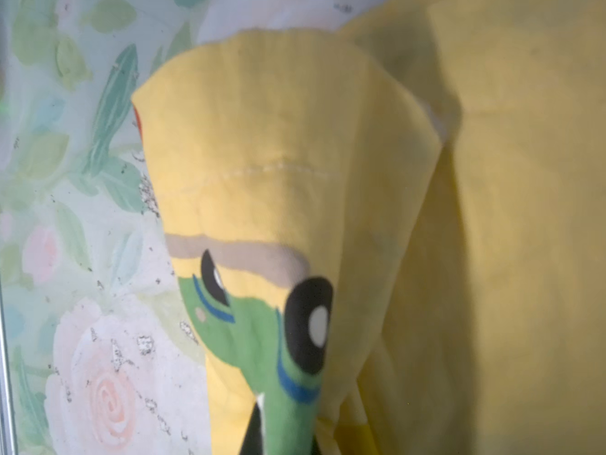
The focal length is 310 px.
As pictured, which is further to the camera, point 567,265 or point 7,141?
point 7,141

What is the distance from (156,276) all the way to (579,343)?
0.502ft

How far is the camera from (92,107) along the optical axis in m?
0.16

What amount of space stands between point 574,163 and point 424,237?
3.9 cm

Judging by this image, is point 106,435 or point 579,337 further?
point 106,435

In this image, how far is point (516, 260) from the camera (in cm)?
9.1

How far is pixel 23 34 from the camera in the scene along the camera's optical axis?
17.9cm

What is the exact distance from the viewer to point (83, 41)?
15.8 cm

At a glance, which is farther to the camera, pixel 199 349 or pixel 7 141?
pixel 7 141

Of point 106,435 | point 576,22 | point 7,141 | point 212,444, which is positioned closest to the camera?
point 576,22

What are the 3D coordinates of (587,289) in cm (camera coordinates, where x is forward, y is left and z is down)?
(8.7, -7.2, 1.5)

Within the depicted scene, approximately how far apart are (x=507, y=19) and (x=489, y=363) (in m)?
0.09

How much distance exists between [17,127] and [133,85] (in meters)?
0.11

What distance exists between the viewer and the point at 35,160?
6.99 inches

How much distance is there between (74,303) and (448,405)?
0.19 meters

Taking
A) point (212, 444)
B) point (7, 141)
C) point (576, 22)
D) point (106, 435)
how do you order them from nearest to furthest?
1. point (576, 22)
2. point (212, 444)
3. point (106, 435)
4. point (7, 141)

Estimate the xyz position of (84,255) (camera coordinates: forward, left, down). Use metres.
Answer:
(0.162, 0.126, 0.015)

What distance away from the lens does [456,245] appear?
0.10m

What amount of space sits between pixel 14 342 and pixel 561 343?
0.29 meters

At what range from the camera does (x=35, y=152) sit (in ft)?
0.58

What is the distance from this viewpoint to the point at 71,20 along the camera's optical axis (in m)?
0.16

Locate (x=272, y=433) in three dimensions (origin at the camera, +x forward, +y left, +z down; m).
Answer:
(0.060, 0.006, 0.038)

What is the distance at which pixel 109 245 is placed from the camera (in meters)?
0.15
